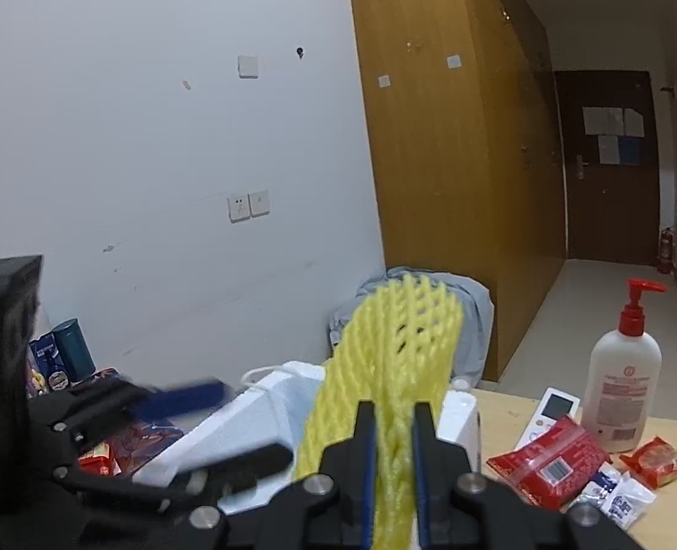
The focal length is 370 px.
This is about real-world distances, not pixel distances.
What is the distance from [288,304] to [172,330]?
1.631 feet

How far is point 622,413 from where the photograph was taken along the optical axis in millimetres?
280

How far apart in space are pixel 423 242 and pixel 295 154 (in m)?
0.740

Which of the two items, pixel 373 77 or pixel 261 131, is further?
pixel 373 77

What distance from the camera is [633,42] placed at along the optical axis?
89.18 inches

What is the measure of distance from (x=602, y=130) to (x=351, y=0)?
285.1cm

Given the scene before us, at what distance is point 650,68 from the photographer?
225.6 cm

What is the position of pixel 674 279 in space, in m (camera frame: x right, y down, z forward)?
(3.065, -0.067, 2.397)

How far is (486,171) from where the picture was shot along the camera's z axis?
56.60 inches

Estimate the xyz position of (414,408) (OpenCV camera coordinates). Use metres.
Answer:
(0.022, 0.039, 0.102)

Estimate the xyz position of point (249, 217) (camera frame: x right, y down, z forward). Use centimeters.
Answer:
(-31.9, -20.8, 129.7)

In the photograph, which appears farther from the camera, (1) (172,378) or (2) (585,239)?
(2) (585,239)

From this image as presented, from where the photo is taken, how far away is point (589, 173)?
120.96 inches

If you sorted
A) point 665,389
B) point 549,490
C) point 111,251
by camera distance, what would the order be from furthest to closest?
point 665,389, point 111,251, point 549,490

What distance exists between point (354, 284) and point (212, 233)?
773mm

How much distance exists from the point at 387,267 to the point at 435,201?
455 mm

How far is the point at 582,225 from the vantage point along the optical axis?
3270 millimetres

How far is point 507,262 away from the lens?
5.552 feet

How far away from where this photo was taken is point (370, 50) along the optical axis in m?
1.608

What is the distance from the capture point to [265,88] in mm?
1286

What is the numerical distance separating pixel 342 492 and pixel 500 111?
6.198 ft

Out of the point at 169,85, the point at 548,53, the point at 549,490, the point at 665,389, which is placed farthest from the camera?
the point at 548,53

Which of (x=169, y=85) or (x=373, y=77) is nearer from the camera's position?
(x=169, y=85)
